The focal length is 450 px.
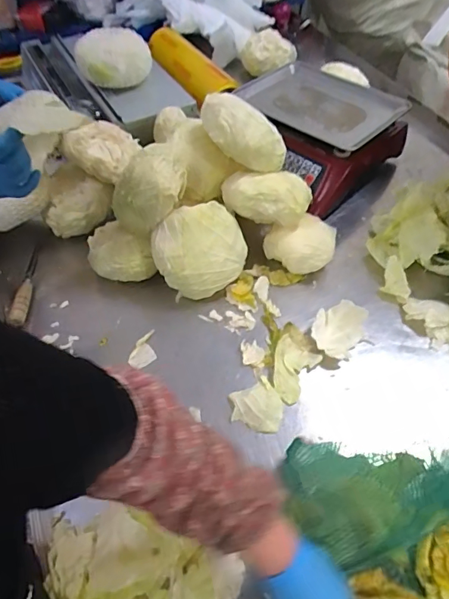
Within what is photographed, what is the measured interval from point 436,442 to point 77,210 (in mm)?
728

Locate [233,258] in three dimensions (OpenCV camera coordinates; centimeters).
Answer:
(1.6, -7.1, 76.3)

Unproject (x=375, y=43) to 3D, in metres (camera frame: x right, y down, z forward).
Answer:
(0.693, -1.173, 2.049)

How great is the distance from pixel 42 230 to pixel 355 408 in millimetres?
677

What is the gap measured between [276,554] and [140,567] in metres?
0.170

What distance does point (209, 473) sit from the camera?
0.406m

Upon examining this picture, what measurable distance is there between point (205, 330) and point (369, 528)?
38.6cm

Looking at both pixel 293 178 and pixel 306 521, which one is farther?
pixel 293 178

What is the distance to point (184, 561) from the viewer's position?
1.711 feet

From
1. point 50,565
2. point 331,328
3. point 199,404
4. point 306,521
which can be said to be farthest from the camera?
point 331,328

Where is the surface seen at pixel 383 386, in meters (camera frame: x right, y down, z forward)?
(0.250, 0.136, 0.702)

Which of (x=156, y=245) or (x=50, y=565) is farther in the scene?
(x=156, y=245)

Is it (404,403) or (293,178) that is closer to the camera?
(404,403)

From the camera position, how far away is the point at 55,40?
1365 millimetres

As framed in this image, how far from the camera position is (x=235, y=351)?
72.3cm

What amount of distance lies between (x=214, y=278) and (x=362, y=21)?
70.60 inches

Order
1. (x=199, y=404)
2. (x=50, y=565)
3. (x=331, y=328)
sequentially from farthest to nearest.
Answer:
1. (x=331, y=328)
2. (x=199, y=404)
3. (x=50, y=565)

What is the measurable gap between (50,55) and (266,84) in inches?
26.95

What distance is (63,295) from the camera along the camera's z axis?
853 millimetres

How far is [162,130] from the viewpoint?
907 millimetres

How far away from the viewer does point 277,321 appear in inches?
30.41

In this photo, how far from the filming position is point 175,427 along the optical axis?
1.328 ft

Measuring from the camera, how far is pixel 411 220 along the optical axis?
83.7 cm
